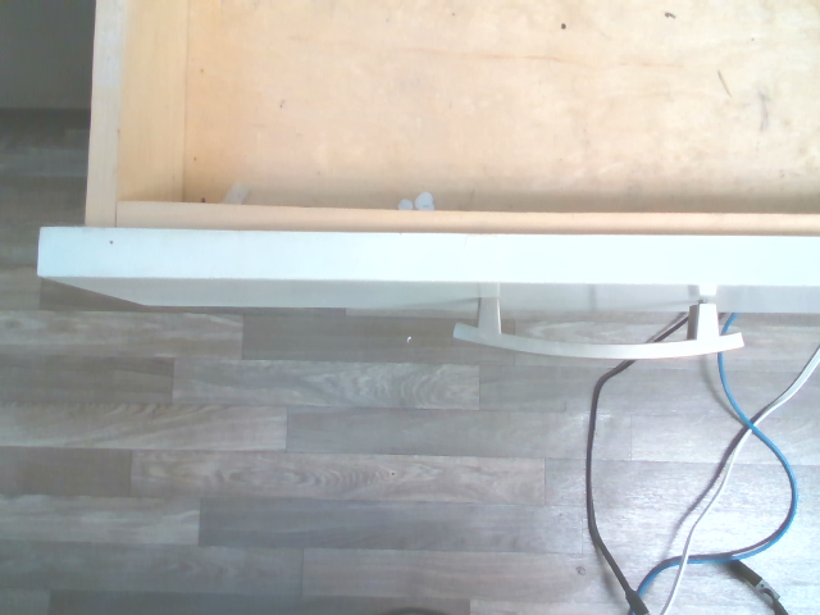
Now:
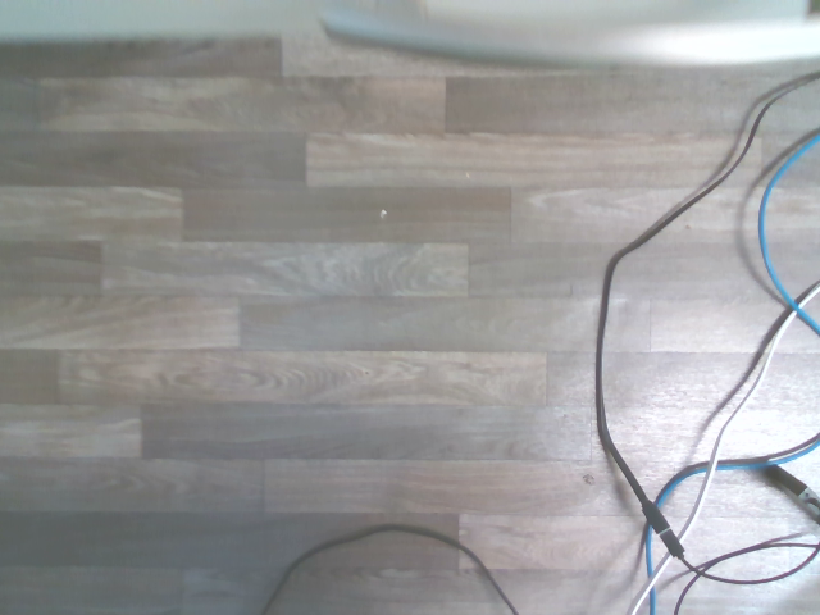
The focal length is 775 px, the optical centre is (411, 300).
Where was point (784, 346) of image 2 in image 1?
[742, 458]
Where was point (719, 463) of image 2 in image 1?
[690, 557]
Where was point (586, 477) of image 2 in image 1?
[578, 568]
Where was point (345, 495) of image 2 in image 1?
[371, 581]
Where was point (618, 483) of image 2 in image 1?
[605, 574]
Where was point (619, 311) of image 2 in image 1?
[605, 425]
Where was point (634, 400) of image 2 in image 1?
[619, 502]
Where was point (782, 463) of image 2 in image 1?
[743, 558]
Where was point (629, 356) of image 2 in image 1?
[614, 464]
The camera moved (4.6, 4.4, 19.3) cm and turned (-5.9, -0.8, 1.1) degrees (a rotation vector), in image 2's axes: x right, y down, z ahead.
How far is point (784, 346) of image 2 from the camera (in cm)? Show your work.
Same point in image 1: (742, 458)
Lens distortion: small
With the camera's turn undone = (742, 458) rotated by (5.9, 0.8, -1.1) degrees = (752, 371)
Disparity in x = 752 − 784 = -32 px
Pixels from centre = 752 − 411 = 341 px
Depth = (focal length × move right − pixels from centre × move ahead) ÷ disparity = (775 × 4.6 − 341 × 19.3) ÷ (-32) = (3565 − 6581.3) ÷ (-32) = -3016.3 ÷ (-32) = 94.3 cm
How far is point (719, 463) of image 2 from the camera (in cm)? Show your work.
Same point in image 1: (690, 557)
Lens distortion: small
With the camera's turn undone = (690, 557) rotated by (5.9, 0.8, -1.1) degrees = (698, 467)
Disparity in x = 698 − 719 = -21 px
Pixels from centre = 698 − 411 = 287 px
Depth = (focal length × move right − pixels from centre × move ahead) ÷ disparity = (775 × 4.6 − 287 × 19.3) ÷ (-21) = (3565 − 5539.1) ÷ (-21) = -1974.1 ÷ (-21) = 94.0 cm
